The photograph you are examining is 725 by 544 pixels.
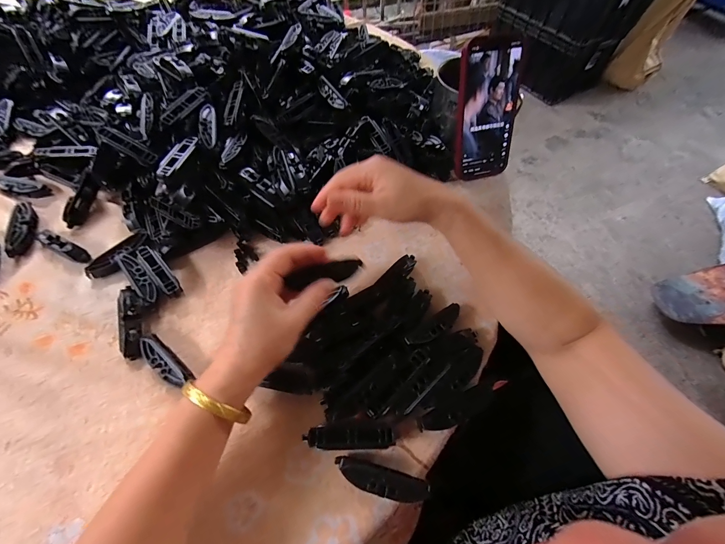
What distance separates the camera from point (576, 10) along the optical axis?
3.522 feet

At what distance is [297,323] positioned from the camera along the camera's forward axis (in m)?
0.251

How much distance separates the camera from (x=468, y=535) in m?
0.294

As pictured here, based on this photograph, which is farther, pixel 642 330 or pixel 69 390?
pixel 642 330

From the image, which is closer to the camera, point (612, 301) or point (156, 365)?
point (156, 365)

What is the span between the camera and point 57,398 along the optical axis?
0.300 m

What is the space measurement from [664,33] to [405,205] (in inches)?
52.10

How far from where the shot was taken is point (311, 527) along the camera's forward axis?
0.254m

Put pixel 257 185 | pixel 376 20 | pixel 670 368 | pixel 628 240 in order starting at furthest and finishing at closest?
pixel 376 20 > pixel 628 240 > pixel 670 368 > pixel 257 185

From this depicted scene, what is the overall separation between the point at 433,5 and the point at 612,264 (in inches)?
59.34

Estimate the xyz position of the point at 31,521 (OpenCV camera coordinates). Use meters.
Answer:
(-0.267, 0.201, 0.253)

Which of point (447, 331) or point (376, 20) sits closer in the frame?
point (447, 331)

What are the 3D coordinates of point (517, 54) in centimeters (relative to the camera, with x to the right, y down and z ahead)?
(17.5, -24.5, 35.3)

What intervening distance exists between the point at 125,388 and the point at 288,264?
209mm

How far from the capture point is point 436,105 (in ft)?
1.421

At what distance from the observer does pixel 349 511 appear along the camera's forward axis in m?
0.258

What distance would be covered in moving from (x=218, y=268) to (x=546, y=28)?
1.519 meters

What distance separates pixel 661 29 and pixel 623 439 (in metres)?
1.336

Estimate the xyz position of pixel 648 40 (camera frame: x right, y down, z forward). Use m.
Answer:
(0.937, -0.757, 1.022)

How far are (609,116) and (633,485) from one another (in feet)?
5.394

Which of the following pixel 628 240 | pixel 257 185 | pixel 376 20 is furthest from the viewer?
pixel 376 20

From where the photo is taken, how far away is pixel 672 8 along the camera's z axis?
2.949 feet

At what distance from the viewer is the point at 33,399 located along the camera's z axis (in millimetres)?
298
